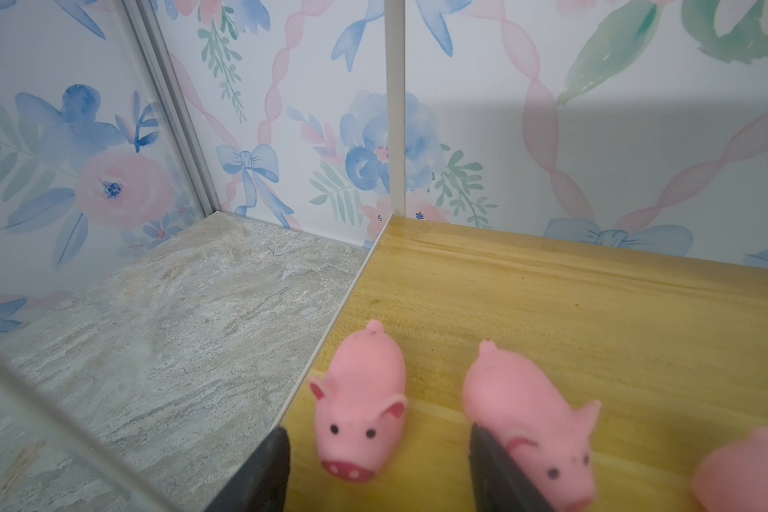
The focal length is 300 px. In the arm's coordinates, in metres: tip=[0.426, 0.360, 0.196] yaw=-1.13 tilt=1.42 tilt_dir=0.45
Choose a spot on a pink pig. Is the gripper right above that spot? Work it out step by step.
Pink pig: at (361, 407)
Going straight down, the gripper lands at: (375, 444)
Error right in the image ≈ -0.004 m
Error up in the image ≈ 0.006 m
Image right, in the arm's axes = (cos(yaw), sin(yaw)) = (cos(-1.13), sin(-1.13)) = (0.427, -0.904)
Image up, in the arm's axes = (-sin(yaw), cos(yaw)) = (0.904, 0.427)
Move = error right × image right + error up × image up = -0.004 × (0.427, -0.904) + 0.006 × (0.904, 0.427) = (0.004, 0.006) m
New position = tip + move = (0.426, 0.360) + (0.004, 0.006) = (0.430, 0.366) m
Length of the move = √(0.004² + 0.006²) = 0.007 m
Lined up (within 0.02 m)? 0.007 < 0.02, so yes
